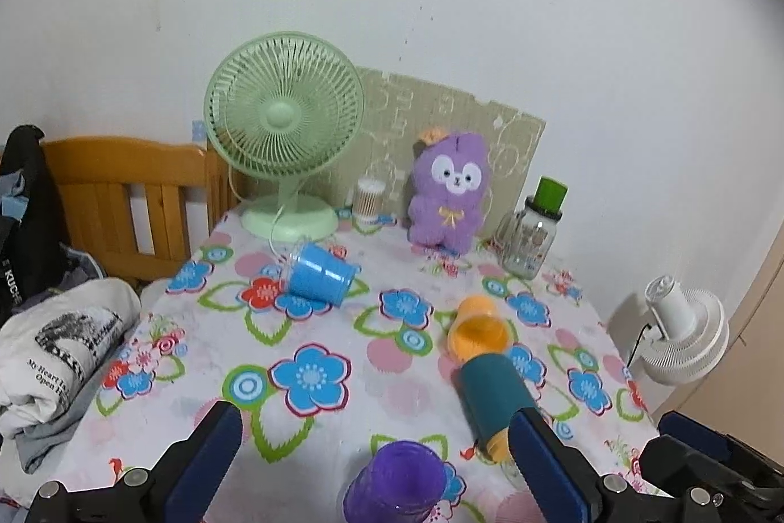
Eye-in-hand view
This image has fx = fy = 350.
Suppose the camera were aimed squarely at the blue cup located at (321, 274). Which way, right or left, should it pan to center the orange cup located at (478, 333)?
Right
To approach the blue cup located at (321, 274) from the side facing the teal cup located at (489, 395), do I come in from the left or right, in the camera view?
Right
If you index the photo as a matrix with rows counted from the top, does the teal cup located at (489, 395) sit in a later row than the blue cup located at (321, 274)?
Yes
